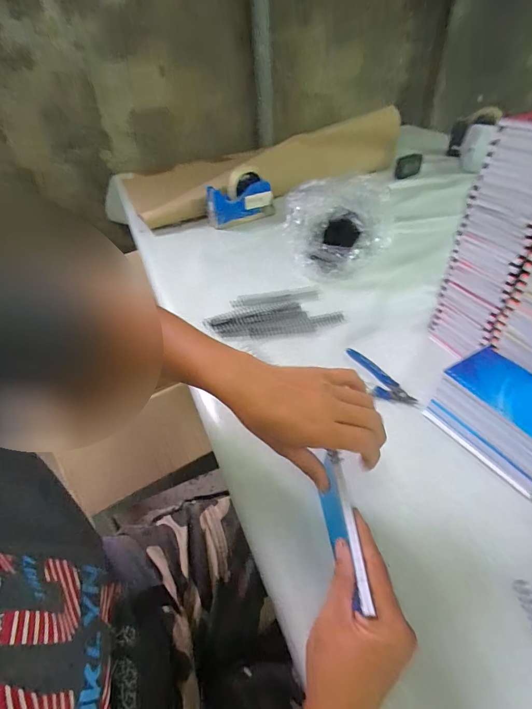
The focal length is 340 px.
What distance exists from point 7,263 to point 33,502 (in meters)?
1.414

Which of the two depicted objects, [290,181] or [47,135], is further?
[47,135]

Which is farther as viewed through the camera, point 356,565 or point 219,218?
point 219,218

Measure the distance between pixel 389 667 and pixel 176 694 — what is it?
0.226m

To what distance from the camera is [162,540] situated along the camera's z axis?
1.423ft

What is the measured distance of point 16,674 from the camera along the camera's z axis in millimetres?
192

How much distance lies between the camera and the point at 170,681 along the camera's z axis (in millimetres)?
326

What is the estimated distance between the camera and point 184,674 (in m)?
0.333

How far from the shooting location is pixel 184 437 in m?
0.617

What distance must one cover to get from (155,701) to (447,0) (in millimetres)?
2065

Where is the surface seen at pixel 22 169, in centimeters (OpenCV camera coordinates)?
(-78.6, -59.7, 109.8)

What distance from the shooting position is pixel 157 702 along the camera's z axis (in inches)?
12.37

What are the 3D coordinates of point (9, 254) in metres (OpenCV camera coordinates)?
(-0.962, -0.375, 1.279)

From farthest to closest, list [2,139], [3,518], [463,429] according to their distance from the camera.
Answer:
[2,139]
[463,429]
[3,518]

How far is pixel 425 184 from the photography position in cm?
94.9

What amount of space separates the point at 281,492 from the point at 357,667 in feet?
0.489

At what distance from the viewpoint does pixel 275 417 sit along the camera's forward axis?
0.273 metres

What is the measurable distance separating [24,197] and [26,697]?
1.392 meters

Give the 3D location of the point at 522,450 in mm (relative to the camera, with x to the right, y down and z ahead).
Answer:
(261, 98, 346)

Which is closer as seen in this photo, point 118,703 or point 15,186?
point 118,703

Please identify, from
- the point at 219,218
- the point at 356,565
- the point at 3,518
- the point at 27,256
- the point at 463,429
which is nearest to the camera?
the point at 3,518

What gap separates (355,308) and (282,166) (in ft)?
1.810

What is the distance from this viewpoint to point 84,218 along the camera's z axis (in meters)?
1.255
